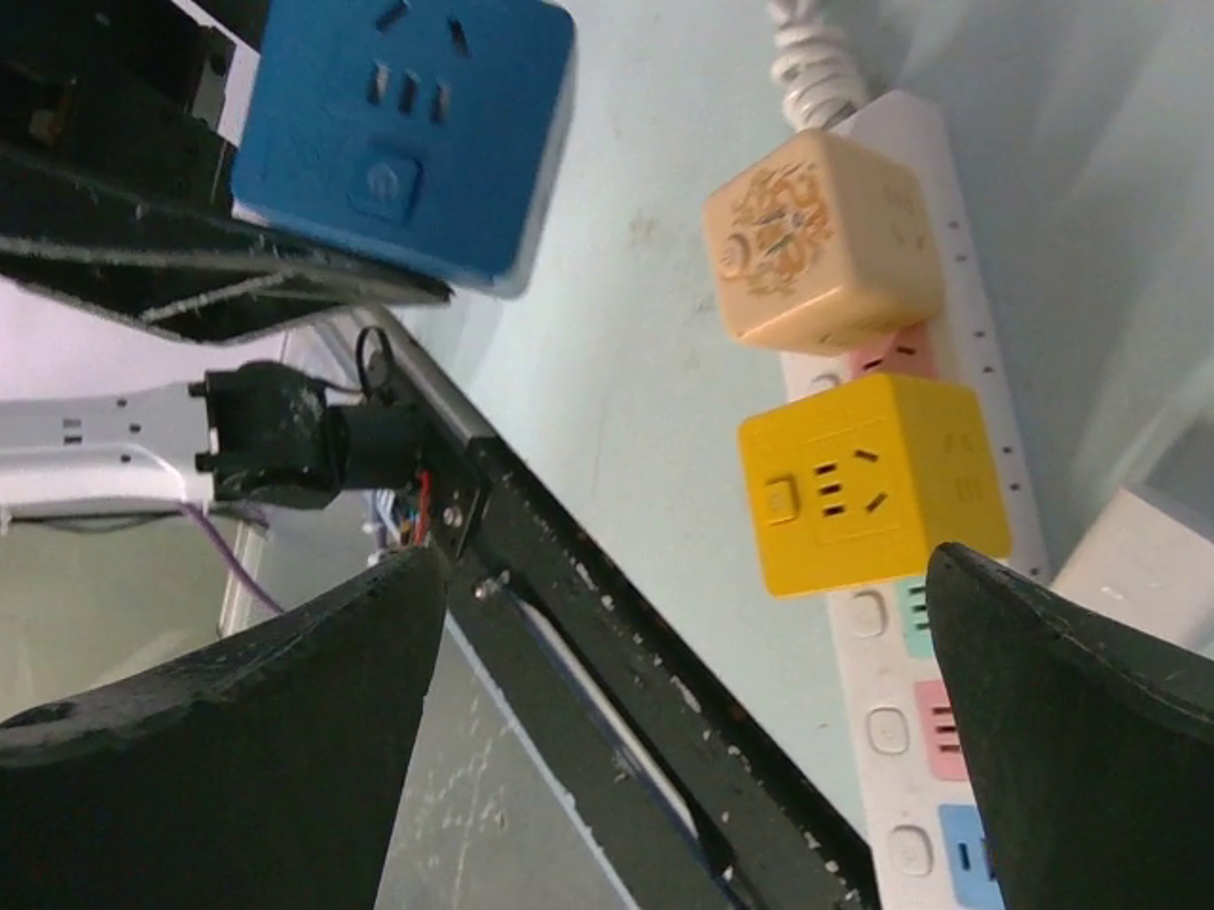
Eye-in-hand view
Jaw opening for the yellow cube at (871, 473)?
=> approximately 0.078 metres
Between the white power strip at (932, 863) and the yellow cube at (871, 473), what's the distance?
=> approximately 0.150 metres
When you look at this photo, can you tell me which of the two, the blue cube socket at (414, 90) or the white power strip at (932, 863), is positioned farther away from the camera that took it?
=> the white power strip
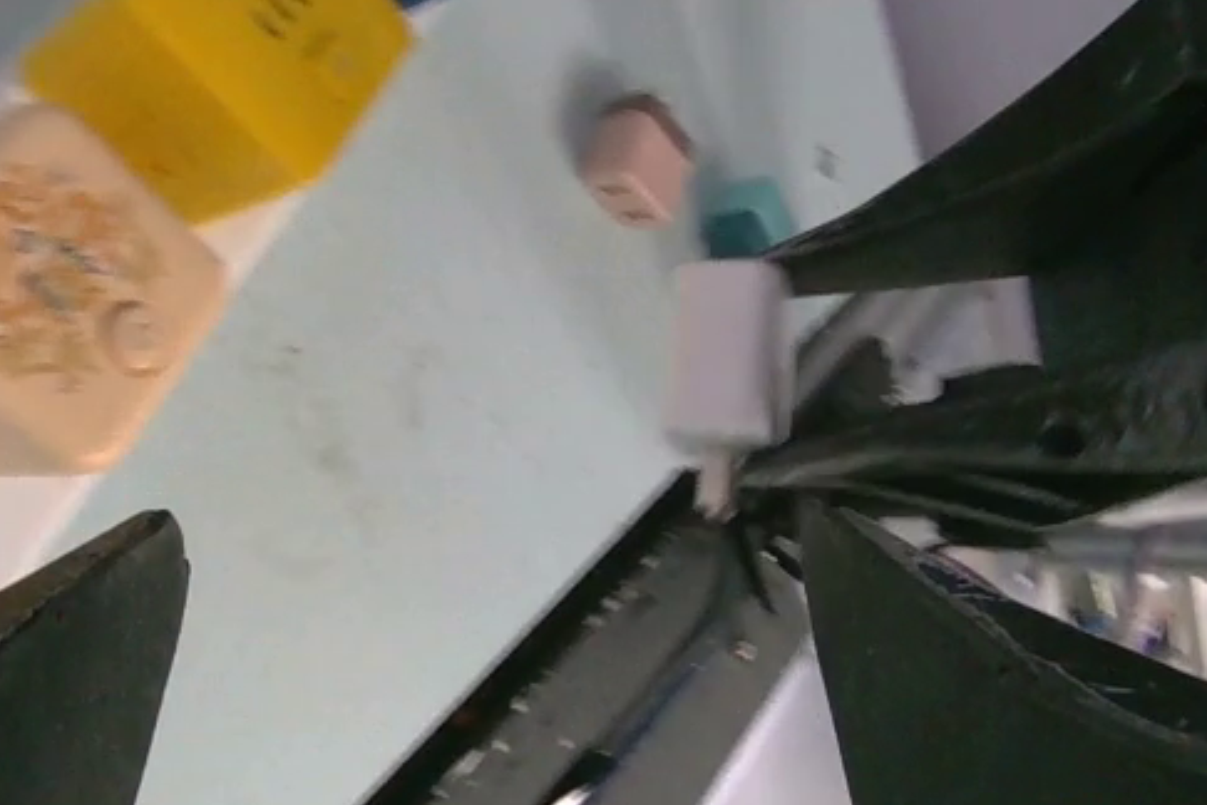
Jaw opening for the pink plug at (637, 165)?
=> approximately 0.046 metres
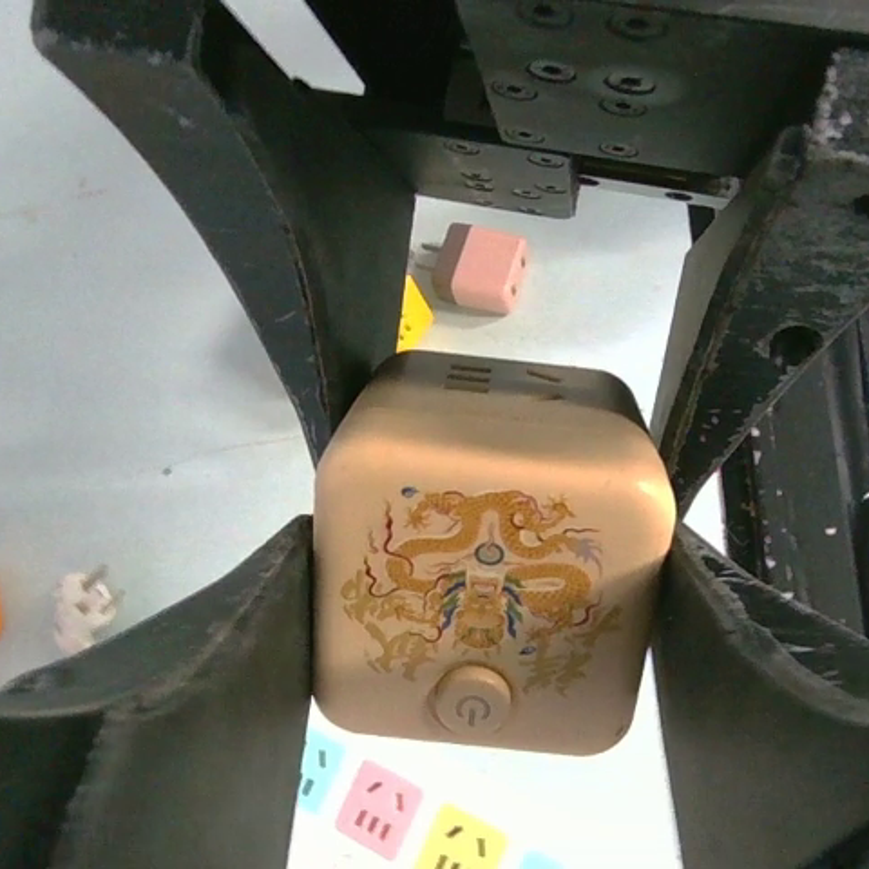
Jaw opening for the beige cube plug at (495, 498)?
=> approximately 0.054 metres
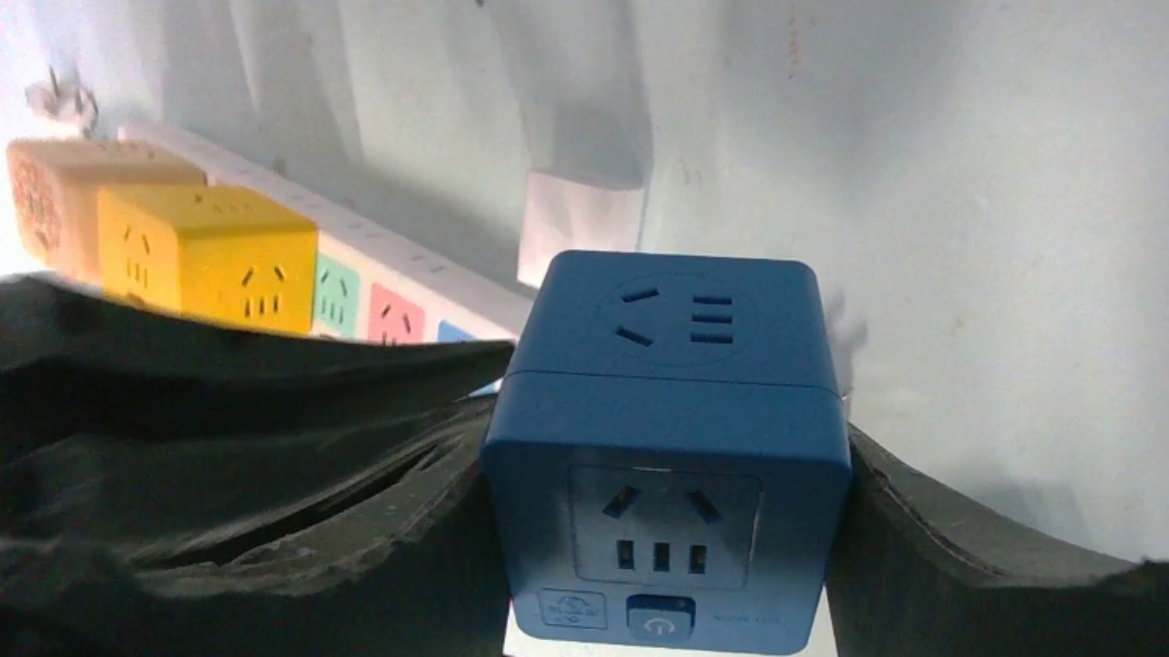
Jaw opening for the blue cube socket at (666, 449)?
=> approximately 0.057 metres
